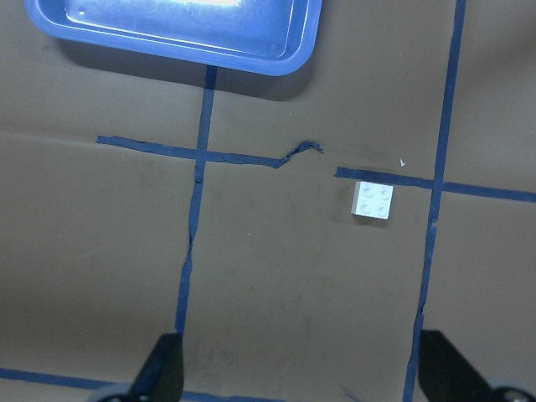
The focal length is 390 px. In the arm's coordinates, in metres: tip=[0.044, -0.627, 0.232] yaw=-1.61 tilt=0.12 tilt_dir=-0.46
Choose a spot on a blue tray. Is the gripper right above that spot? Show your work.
Blue tray: pixel (265, 37)
Going straight down, the gripper lands at: (272, 262)
Error right in the picture ~ -0.005 m
Error up in the picture ~ 0.223 m
Picture right, in the arm's axes = (cos(yaw), sin(yaw)) = (cos(-1.61), sin(-1.61)) = (-0.039, -0.999)
Picture up, in the arm's axes = (-sin(yaw), cos(yaw)) = (0.999, -0.039)
Move = error right * picture right + error up * picture up = -0.005 * (-0.039, -0.999) + 0.223 * (0.999, -0.039) = (0.223, -0.004) m
New position = tip + move = (0.044, -0.627) + (0.223, -0.004) = (0.267, -0.631) m
Distance to move = sqrt(0.223**2 + (-0.004)**2) = 0.223 m
Lined up (within 0.02 m)? 0.223 >= 0.02, so no
